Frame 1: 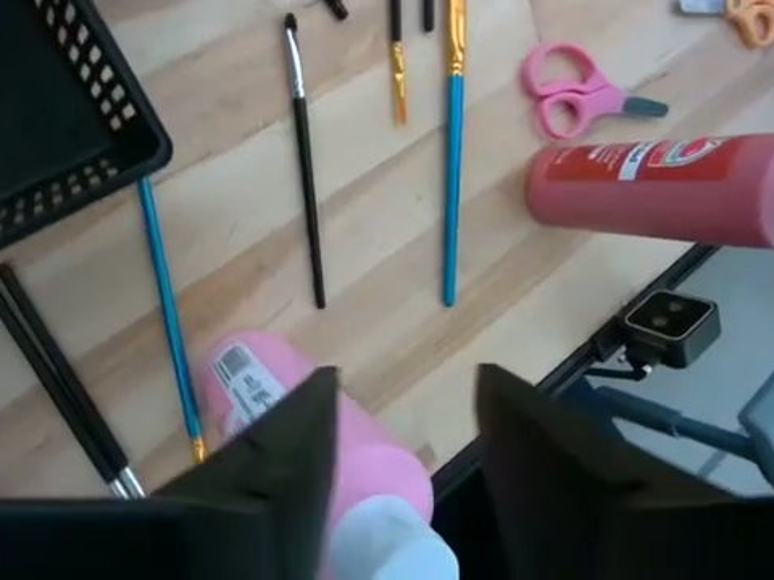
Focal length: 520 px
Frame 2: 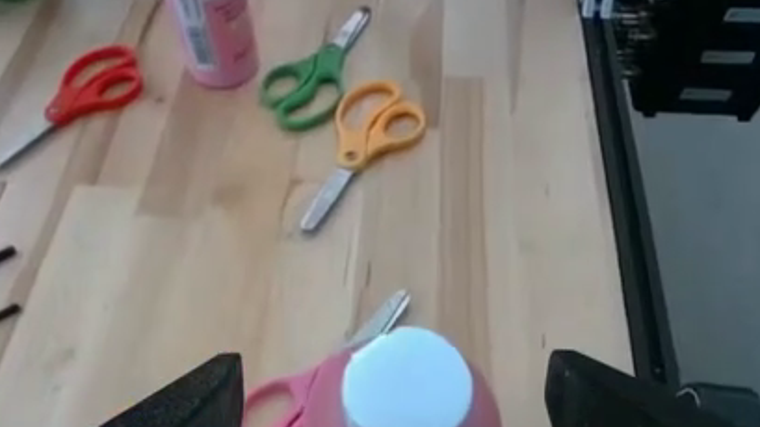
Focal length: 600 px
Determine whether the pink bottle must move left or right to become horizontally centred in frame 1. left
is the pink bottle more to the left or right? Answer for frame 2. left
